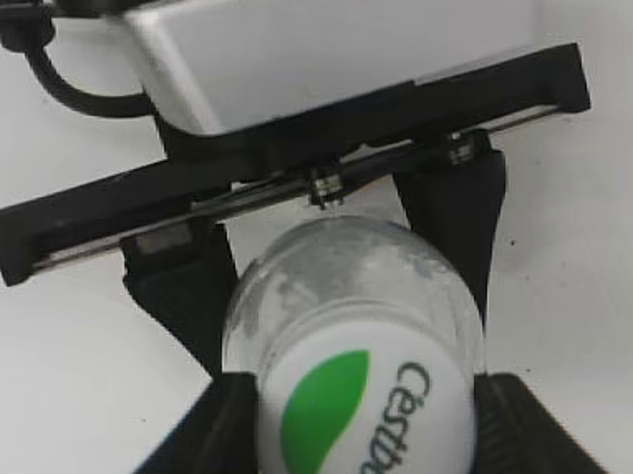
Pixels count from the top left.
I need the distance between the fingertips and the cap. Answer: About 0.3 inches.
